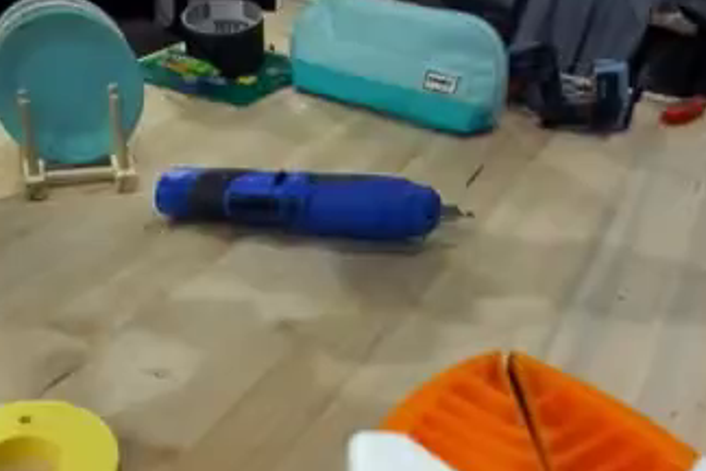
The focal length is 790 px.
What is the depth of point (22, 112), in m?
0.592
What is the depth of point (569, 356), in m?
0.481
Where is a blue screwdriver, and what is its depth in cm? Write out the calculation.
Location: (299, 199)
Edges: (153, 194), (445, 212)
Span in pixels = sqrt((445 - 153)^2 + (212 - 194)^2) = 293 px
Physical span: about 20.8 cm
Depth = focal length * physical span / span in pixels = 790 * 20.8 / 293 = 56.1 cm
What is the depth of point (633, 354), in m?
0.487
